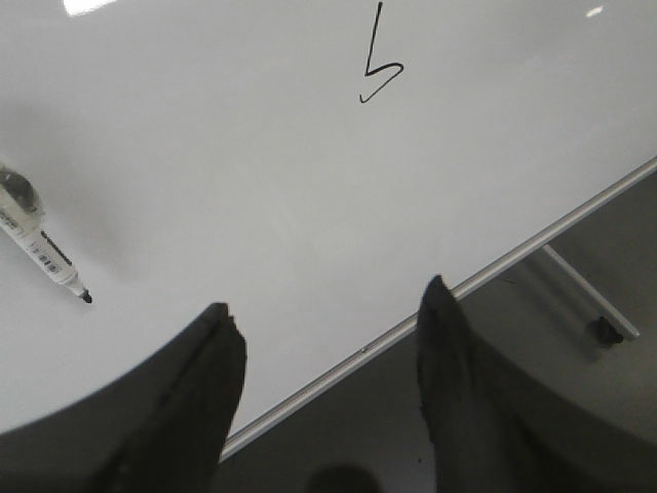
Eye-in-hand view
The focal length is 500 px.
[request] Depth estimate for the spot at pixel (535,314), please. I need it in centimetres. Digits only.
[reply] 124.7
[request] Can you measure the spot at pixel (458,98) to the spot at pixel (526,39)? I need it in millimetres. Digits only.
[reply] 83
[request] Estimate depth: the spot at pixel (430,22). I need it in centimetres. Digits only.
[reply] 39.9
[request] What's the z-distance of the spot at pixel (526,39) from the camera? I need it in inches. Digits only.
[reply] 17.6
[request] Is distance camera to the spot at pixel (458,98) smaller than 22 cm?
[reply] No.
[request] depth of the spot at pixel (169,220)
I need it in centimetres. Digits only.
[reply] 35.6
